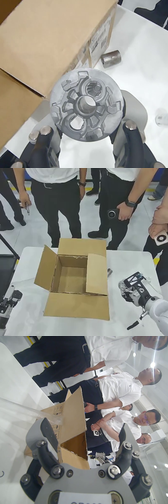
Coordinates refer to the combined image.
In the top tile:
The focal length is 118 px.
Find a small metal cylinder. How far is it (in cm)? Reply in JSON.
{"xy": [110, 60], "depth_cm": 33.4}
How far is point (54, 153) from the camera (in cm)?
8.6
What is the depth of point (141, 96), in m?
0.34
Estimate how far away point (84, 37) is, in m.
0.20
